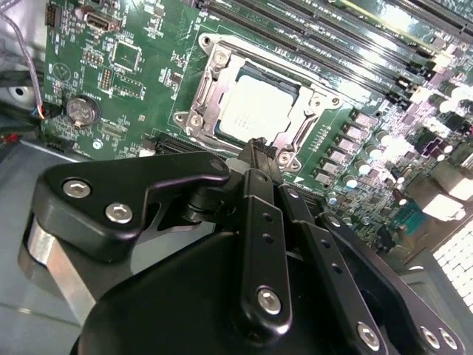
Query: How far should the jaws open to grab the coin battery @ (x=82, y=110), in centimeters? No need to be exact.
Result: 2 cm, roughly.
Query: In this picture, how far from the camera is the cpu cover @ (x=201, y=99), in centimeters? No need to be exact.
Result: About 20 cm from the camera.
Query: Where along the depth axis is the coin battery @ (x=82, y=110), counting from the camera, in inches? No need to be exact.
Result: Around 8 in.
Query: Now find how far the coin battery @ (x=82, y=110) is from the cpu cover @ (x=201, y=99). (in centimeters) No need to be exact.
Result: It's about 9 cm.
